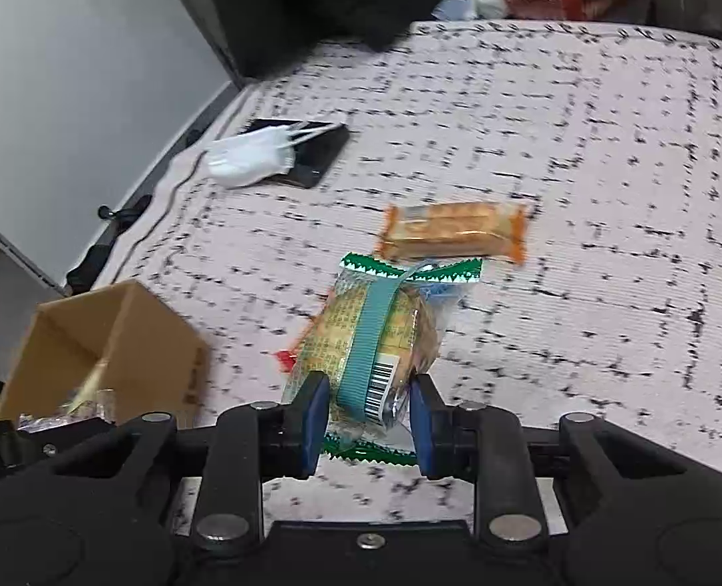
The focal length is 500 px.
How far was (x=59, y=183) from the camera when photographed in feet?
4.00

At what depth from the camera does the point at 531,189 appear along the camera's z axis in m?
0.34

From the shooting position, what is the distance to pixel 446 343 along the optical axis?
303mm

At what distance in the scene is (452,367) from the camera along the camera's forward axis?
0.956ft

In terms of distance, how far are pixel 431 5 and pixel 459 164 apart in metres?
0.27

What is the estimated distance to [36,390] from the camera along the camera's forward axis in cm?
36.6

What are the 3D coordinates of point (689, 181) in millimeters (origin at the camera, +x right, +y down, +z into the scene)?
(221, -72, 277)

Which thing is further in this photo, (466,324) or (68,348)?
(68,348)

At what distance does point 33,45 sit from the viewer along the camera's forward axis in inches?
40.33

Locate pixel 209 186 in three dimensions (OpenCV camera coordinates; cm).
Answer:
(-16.7, -11.5, 52.2)

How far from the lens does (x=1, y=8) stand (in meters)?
0.90

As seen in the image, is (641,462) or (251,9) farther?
(251,9)

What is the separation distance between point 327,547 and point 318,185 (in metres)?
0.41

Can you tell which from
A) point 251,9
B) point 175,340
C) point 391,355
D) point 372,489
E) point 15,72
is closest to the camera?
point 391,355

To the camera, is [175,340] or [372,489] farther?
[175,340]

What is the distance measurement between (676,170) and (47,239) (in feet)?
4.82

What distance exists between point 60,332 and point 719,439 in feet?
1.66

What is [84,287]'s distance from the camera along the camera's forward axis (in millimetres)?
1207

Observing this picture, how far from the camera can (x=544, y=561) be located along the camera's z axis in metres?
0.05

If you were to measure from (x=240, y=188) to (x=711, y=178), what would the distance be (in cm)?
42.4

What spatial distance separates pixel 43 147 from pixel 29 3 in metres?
0.42

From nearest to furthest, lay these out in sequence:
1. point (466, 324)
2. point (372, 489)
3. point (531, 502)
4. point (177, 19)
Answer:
point (531, 502) → point (372, 489) → point (466, 324) → point (177, 19)

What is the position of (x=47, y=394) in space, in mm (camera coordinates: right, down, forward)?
(-279, 94, 375)
